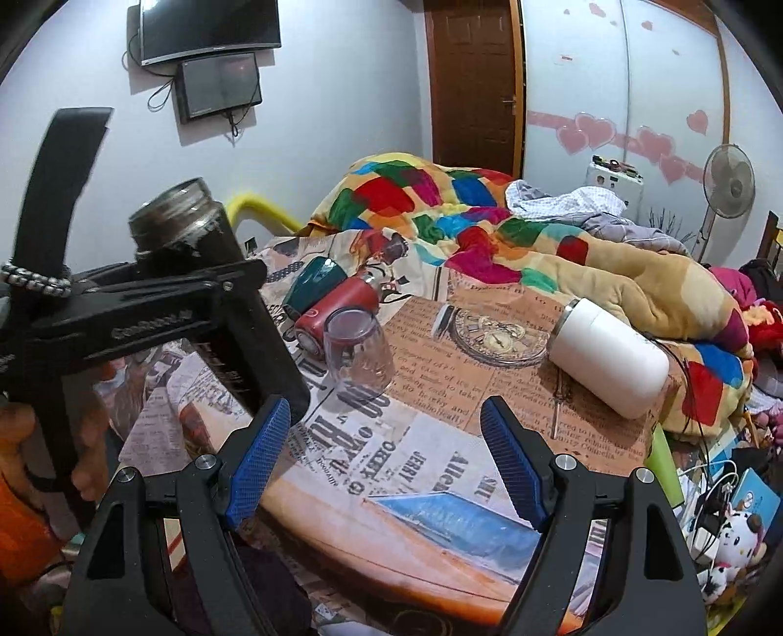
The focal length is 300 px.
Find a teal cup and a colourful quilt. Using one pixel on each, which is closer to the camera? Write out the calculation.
Teal cup: pixel (313, 282), depth ≈ 40.4 cm
Colourful quilt: pixel (465, 215), depth ≈ 83.8 cm
Comparison: 40.4 < 83.8
Closer: teal cup
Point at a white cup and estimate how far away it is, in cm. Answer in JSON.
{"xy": [612, 362], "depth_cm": 23.3}
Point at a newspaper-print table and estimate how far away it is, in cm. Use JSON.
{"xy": [431, 441], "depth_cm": 27.6}
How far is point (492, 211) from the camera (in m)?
0.81
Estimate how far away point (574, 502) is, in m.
0.06
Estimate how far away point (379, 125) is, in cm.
193.3
